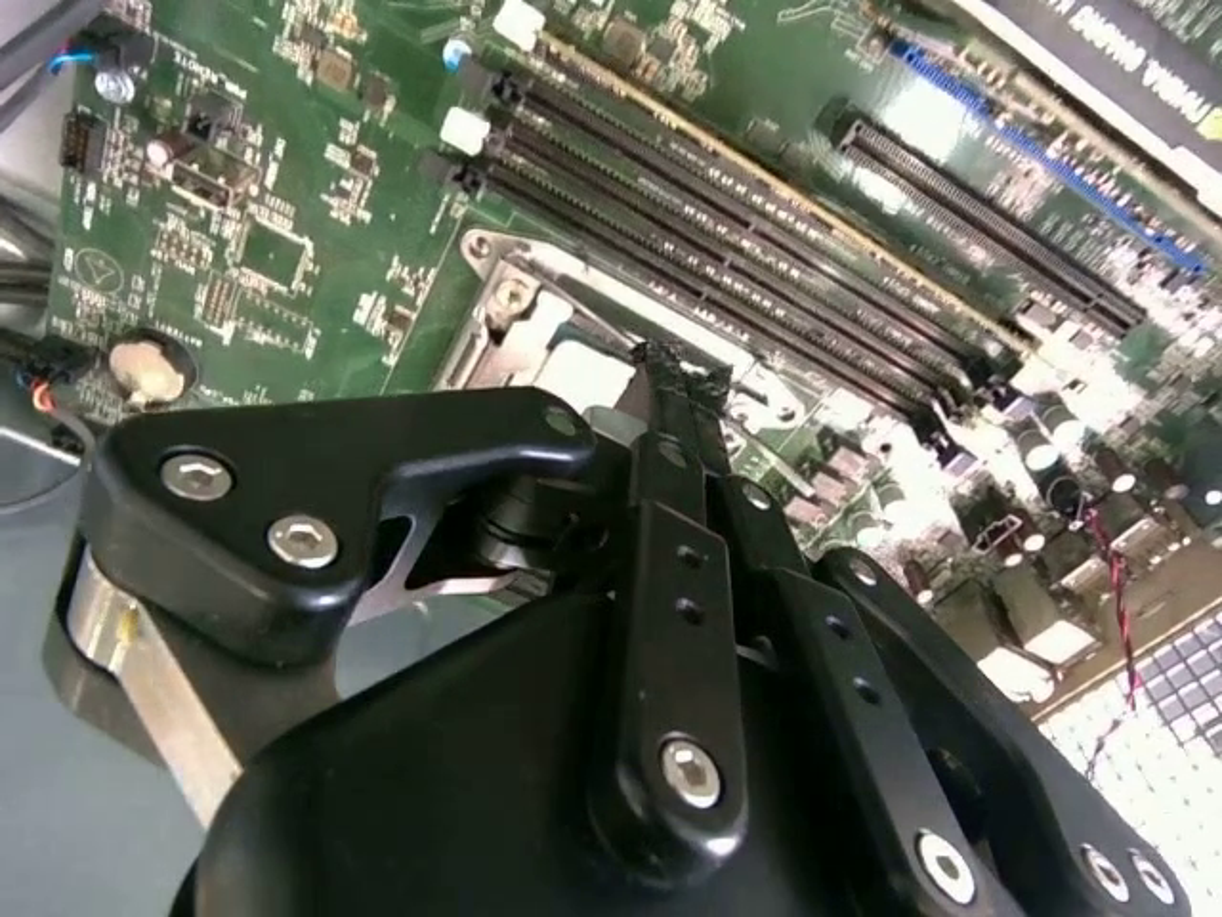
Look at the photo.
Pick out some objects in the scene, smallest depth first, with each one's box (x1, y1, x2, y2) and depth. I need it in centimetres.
- green motherboard: [50, 0, 1222, 493]; 18.4 cm
- red and black wire: [1083, 508, 1142, 779]; 20.5 cm

